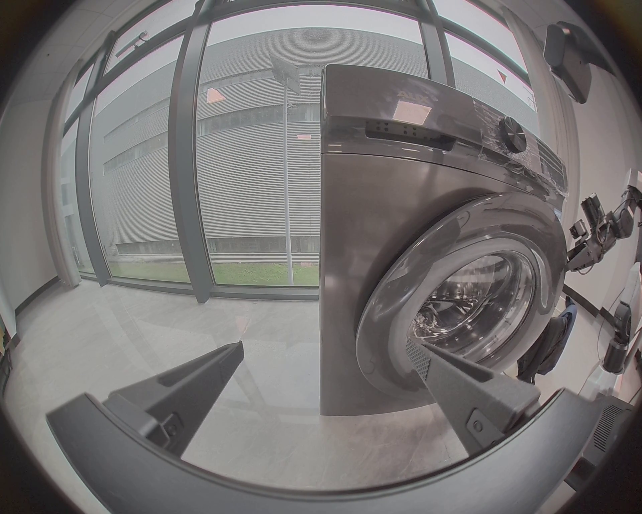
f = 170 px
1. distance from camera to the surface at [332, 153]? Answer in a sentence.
The z-distance from the camera to the surface at [332, 153] is 181 mm.
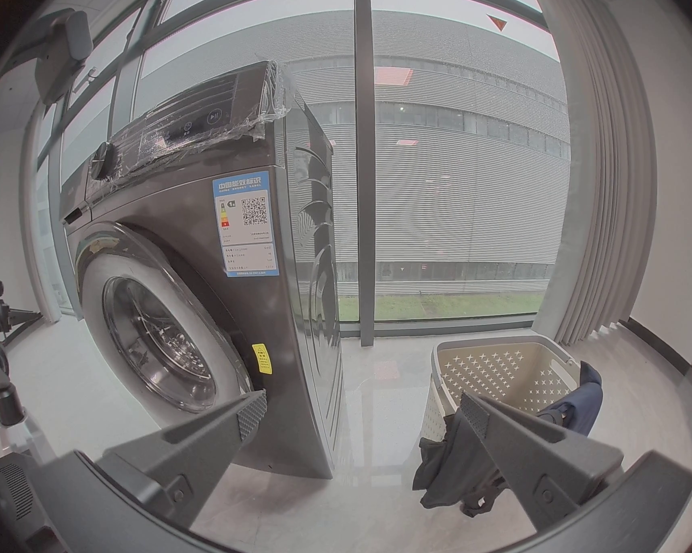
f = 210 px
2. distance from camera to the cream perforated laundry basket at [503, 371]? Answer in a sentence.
The z-distance from the camera to the cream perforated laundry basket at [503, 371] is 482 mm.
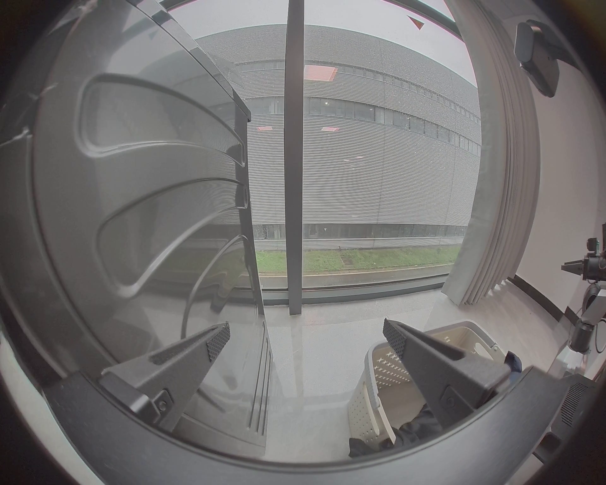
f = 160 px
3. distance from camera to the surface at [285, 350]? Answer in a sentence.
The z-distance from the camera to the surface at [285, 350] is 624 mm.
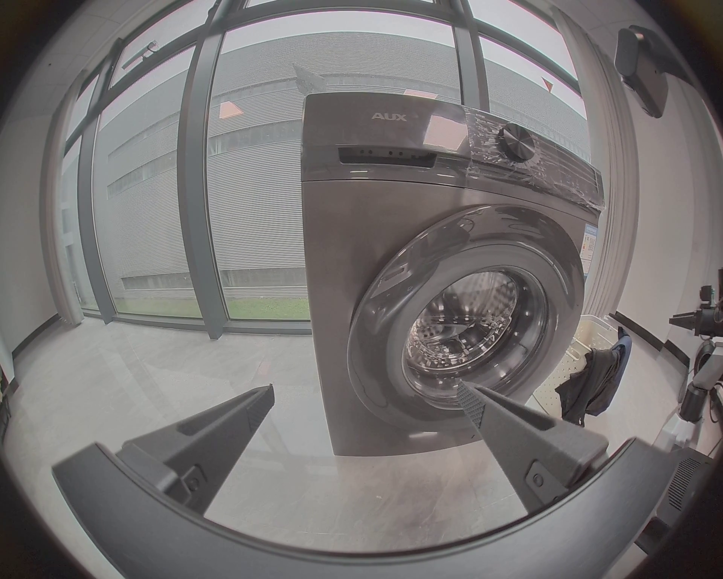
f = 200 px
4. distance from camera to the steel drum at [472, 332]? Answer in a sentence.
The z-distance from the camera to the steel drum at [472, 332] is 428 mm.
